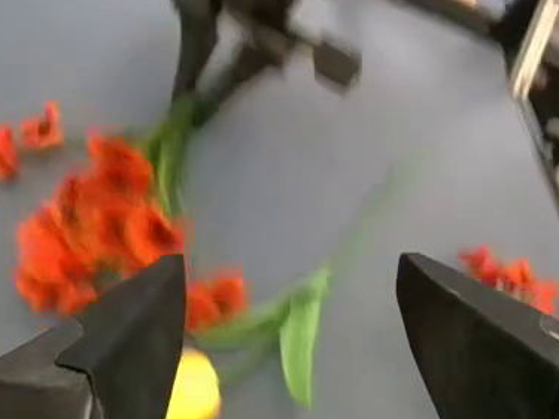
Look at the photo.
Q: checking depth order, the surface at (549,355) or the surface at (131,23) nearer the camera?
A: The surface at (549,355), I think.
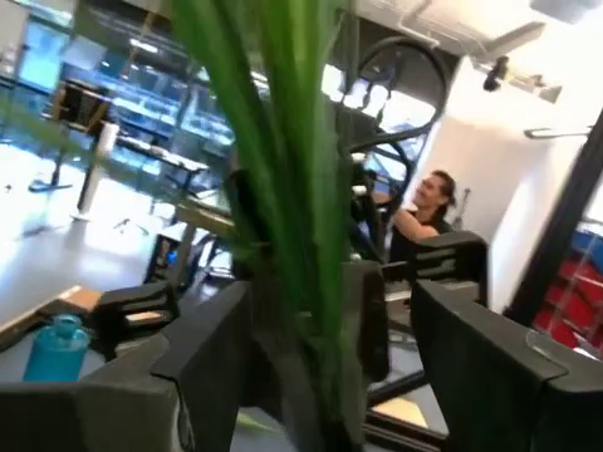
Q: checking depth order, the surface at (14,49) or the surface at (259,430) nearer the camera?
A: The surface at (259,430), I think.
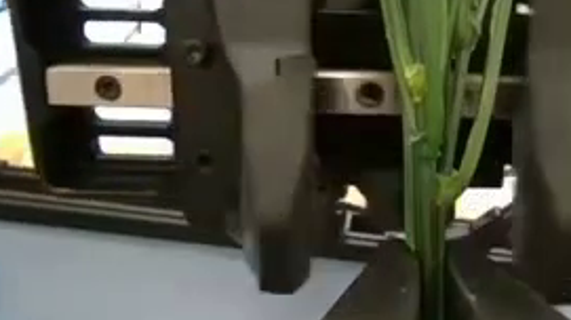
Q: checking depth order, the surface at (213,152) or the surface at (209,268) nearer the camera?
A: The surface at (213,152), I think.
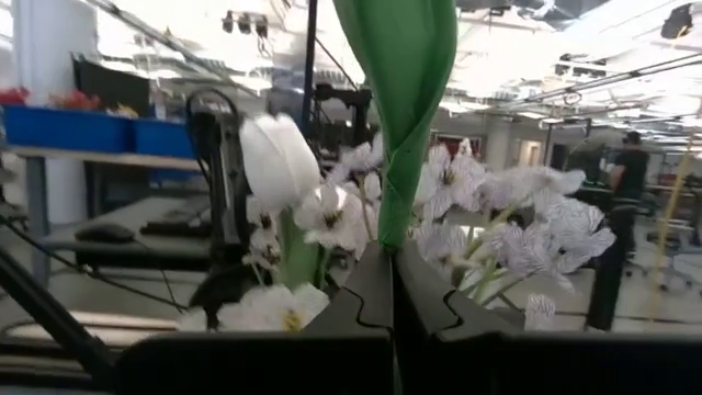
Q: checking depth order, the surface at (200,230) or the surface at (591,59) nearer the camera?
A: The surface at (200,230), I think.
